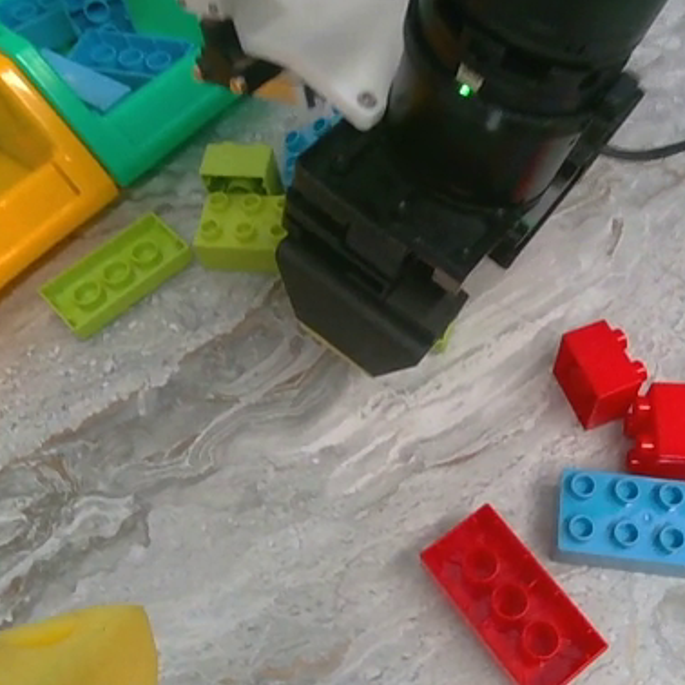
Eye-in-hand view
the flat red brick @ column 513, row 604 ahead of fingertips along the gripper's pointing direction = 4.8 in
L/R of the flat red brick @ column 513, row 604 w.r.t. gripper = right
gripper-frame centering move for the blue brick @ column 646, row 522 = 3.0 in right and 3.4 in down
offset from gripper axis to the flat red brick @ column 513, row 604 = 1.1 in right and 4.2 in down
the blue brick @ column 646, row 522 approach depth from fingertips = 5.6 in
